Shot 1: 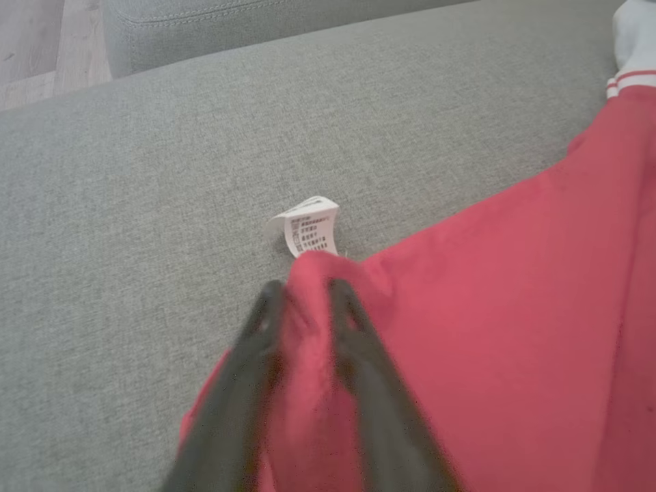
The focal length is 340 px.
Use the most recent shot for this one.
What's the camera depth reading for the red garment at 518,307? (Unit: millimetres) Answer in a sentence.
The red garment at 518,307 sits 129 mm from the camera.

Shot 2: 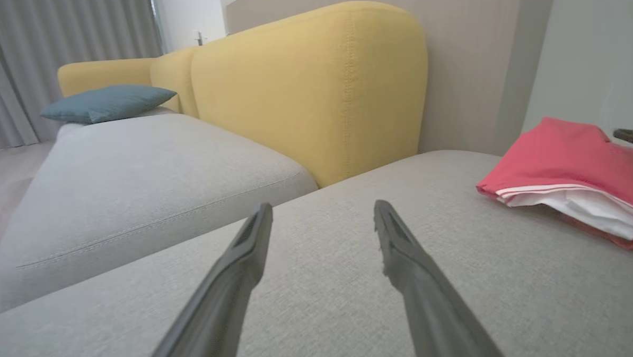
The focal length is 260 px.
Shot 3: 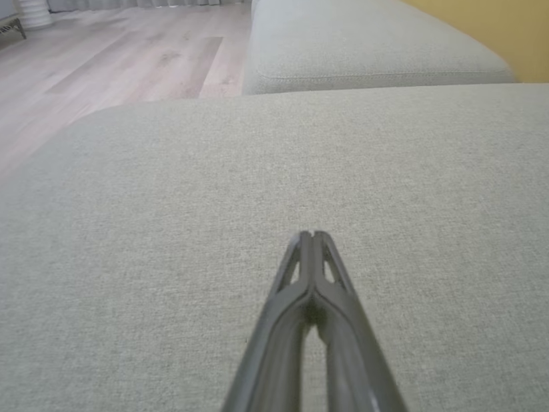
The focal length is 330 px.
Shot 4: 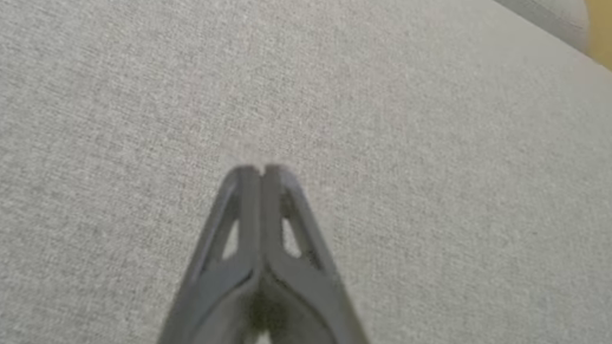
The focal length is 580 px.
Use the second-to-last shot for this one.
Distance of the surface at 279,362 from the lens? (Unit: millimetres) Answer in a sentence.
Seen from the camera, the surface at 279,362 lies at a depth of 63 mm.

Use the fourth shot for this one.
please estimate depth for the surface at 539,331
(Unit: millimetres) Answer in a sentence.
The surface at 539,331 has a depth from the camera of 255 mm.

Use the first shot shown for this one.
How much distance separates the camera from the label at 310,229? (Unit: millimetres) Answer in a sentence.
The label at 310,229 has a depth from the camera of 133 mm.

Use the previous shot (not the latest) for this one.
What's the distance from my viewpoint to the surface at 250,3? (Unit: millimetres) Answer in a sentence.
The surface at 250,3 is at a depth of 3308 mm.

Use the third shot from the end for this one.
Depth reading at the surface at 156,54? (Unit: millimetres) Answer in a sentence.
The camera sees the surface at 156,54 at a depth of 3013 mm.

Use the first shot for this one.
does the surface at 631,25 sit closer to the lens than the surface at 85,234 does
no

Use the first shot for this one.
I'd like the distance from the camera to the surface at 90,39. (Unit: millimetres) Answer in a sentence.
Relative to the camera, the surface at 90,39 sits at a depth of 926 mm.

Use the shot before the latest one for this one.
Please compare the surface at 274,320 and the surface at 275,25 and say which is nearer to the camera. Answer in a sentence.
Of the surface at 275,25 and the surface at 274,320, the one nearer the lens is the surface at 274,320.

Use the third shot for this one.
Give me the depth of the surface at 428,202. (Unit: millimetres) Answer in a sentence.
Measured from the camera, the surface at 428,202 is 238 mm away.

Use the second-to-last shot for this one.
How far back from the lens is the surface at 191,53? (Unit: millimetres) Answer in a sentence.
The scene depth at the surface at 191,53 is 1974 mm.

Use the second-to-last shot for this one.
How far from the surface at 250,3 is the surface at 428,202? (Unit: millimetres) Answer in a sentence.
The surface at 428,202 and the surface at 250,3 sit about 3694 mm from each other.

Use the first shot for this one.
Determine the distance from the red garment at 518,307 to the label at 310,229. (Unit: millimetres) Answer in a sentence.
A string stretched from the red garment at 518,307 to the label at 310,229 would measure 85 mm.

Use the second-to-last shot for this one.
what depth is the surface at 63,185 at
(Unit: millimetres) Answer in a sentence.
The camera is separated from the surface at 63,185 by 311 mm.

